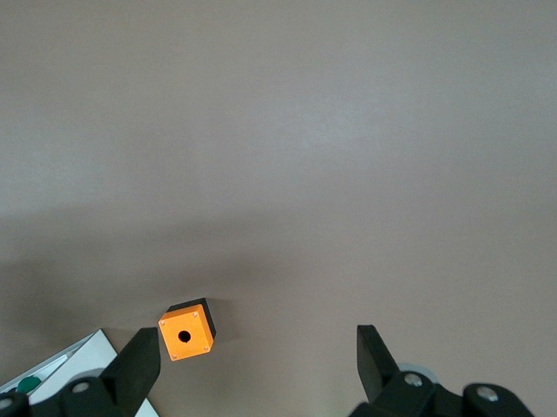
1. What's the depth to pixel 175,33?
(A) 26.8 cm
(B) 57.4 cm
B
2. Quick one: depth of pixel 382,160?
(A) 34.3 cm
(B) 60.5 cm
B
3. Pixel 102,252 is how far from the camera?
(A) 38.0 cm
(B) 62.6 cm
B
4. pixel 444,299 further than 100 cm from cam
(A) No
(B) Yes
A
